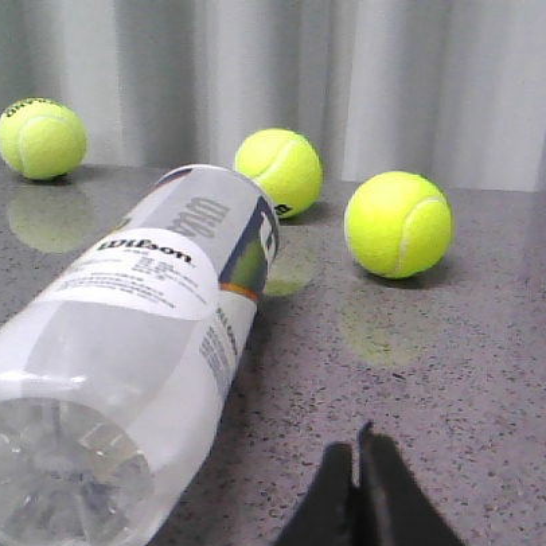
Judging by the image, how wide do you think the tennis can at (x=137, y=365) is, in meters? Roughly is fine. 0.07 meters
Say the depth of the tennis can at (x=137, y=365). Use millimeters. 192 millimeters
